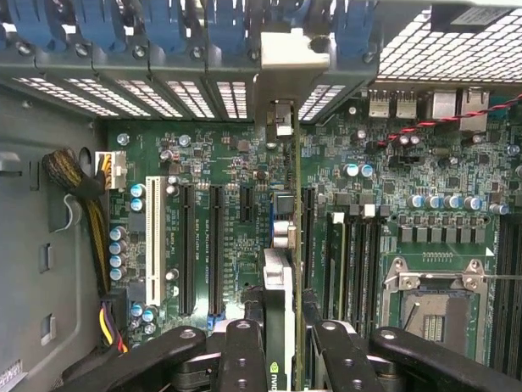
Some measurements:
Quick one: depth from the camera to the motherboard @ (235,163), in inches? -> 9.1
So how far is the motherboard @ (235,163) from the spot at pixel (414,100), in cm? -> 12.4
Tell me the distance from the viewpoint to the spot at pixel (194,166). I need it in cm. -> 22.9
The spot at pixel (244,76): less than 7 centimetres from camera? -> nope
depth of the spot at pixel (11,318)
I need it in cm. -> 14.7
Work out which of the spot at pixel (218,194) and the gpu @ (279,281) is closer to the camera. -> gpu @ (279,281)
